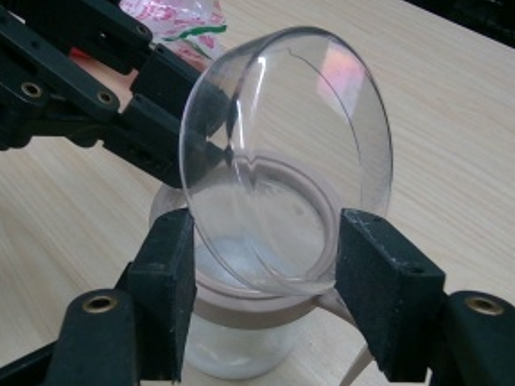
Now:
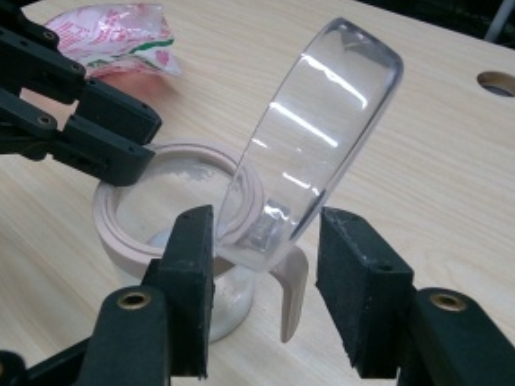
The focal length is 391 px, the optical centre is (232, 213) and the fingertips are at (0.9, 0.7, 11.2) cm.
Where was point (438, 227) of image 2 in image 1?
[500, 267]
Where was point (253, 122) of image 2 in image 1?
[300, 126]
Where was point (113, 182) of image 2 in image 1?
[170, 182]
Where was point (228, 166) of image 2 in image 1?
[300, 187]
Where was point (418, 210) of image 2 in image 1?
[478, 247]
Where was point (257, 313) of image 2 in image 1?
[304, 348]
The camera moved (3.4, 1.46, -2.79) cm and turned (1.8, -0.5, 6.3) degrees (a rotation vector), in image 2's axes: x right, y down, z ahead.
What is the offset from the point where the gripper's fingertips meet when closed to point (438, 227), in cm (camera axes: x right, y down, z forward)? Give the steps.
Match in image 1: (500, 267)
Lens distortion: small
With the camera's turn undone = (500, 267) rotated by (-1.8, 0.5, -6.3) degrees = (511, 250)
Shift in x = 511 - 438 = 73 px
Pixels from centre = 511 - 232 = 279 px
Depth = (focal length × move right - pixels from centre × move ahead) / shift = (391 × 3.4 - 279 × (-2.79)) / 73 = (1329.4 - (-778.41)) / 73 = 2107.81 / 73 = 28.9 cm
Right of the camera = (x - centre x) × depth / focal length = (438 - 232) × 28.9 / 391 = 15.2 cm
Down from the camera = (y - centre y) × depth / focal length = (227 - 213) × 28.9 / 391 = 1.0 cm
Offset = (right, down, depth) - fingertips = (15.2, 1.0, 28.9) - (0.9, 0.7, 11.2) = (14.3, 0.3, 17.7) cm
Is that point where the fingertips would close? no
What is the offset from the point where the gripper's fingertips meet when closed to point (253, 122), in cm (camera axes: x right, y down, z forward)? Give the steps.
Match in image 1: (300, 126)
Lens distortion: small
With the camera's turn undone = (300, 126) rotated by (-1.8, 0.5, -6.3) degrees = (294, 132)
Shift in x = 294 - 253 = 41 px
Pixels from centre = 294 - 232 = 62 px
Depth = (focal length × move right - pixels from centre × move ahead) / shift = (391 × 3.4 - 62 × (-2.79)) / 41 = (1329.4 - (-172.98)) / 41 = 1502.38 / 41 = 36.6 cm
Right of the camera = (x - centre x) × depth / focal length = (253 - 232) × 36.6 / 391 = 2.0 cm
Down from the camera = (y - centre y) × depth / focal length = (122 - 213) × 36.6 / 391 = -8.5 cm
Offset = (right, down, depth) - fingertips = (2.0, -8.5, 36.6) - (0.9, 0.7, 11.2) = (1.1, -9.2, 25.4) cm
Is that point where the fingertips would close? no
